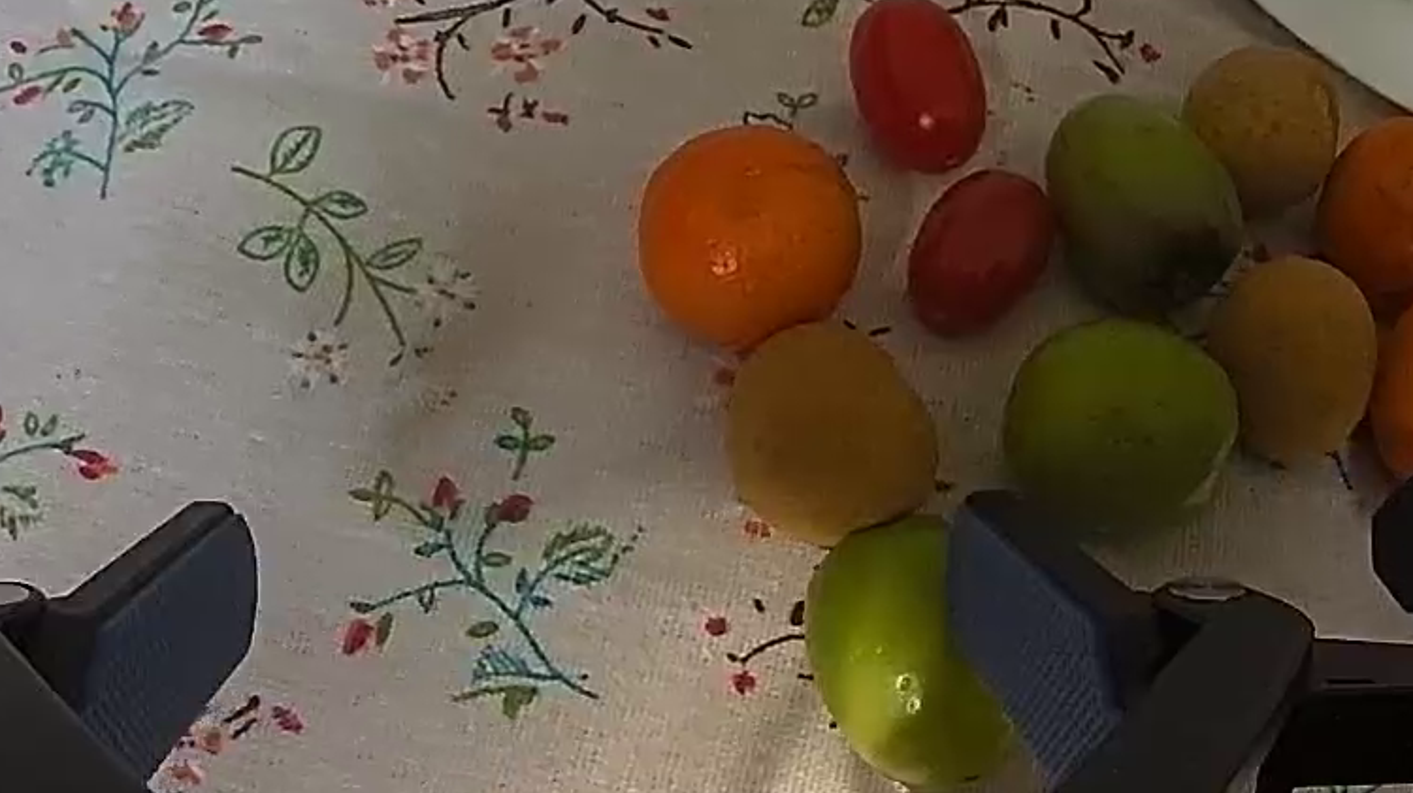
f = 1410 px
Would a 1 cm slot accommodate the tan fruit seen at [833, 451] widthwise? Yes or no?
No.
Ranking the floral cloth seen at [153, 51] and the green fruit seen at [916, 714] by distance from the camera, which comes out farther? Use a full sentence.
Of the pair the floral cloth seen at [153, 51] and the green fruit seen at [916, 714], the one farther out is the floral cloth.
